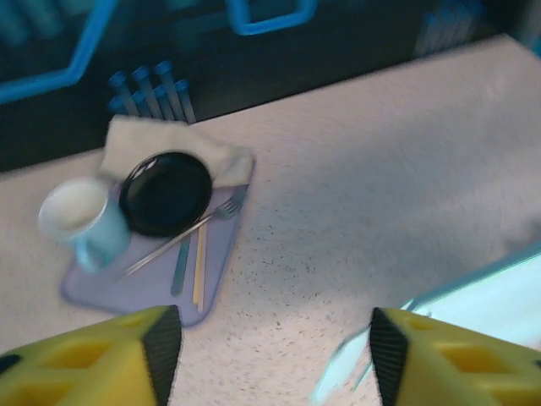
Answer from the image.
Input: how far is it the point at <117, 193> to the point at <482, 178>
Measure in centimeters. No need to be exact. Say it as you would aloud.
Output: Fifty-nine centimetres.
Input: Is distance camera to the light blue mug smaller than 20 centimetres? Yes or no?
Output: No.
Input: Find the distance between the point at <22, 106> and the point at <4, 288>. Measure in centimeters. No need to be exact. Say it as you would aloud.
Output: Twenty-seven centimetres.
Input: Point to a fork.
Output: <221, 210>
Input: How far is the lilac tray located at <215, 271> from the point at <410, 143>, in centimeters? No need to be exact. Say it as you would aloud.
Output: Forty centimetres.
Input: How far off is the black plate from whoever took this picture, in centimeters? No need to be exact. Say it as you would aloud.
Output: Fifty-one centimetres.
